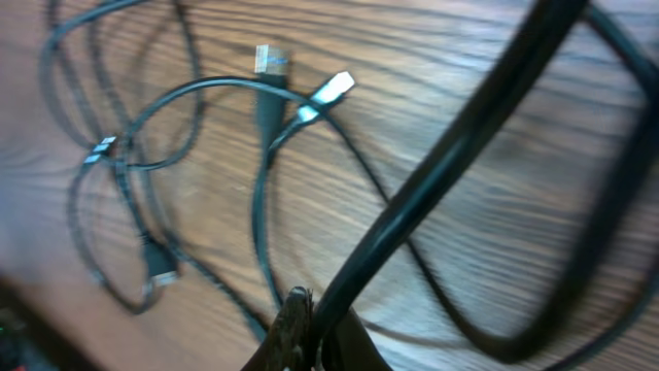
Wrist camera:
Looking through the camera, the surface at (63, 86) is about 265 mm away.
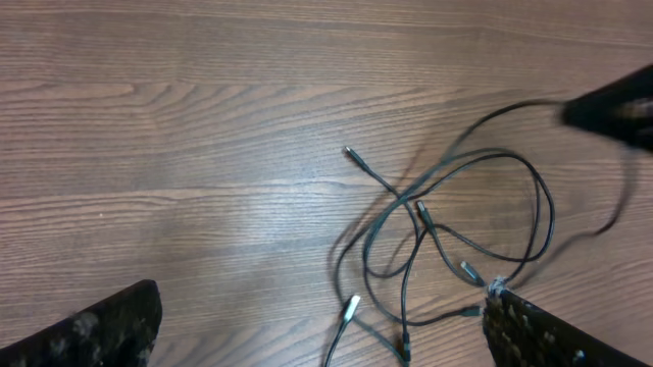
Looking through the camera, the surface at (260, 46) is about 418 mm away.
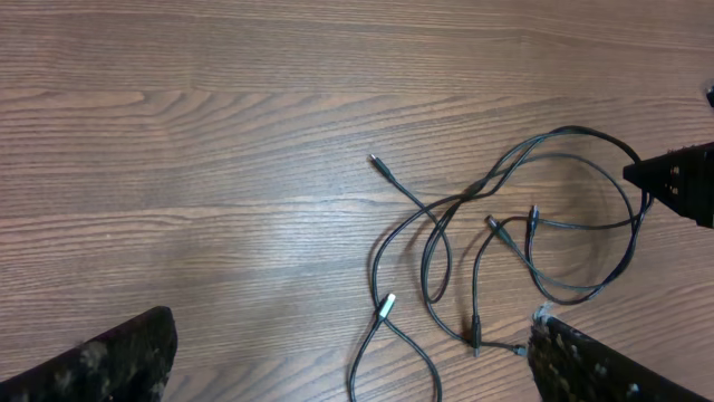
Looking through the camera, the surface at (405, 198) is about 425 mm away.
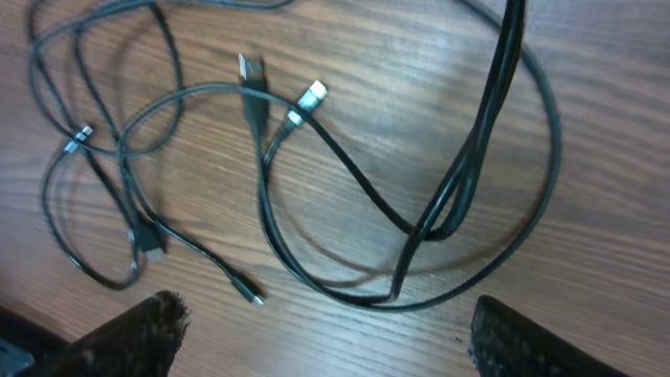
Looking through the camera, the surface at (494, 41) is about 166 mm away.
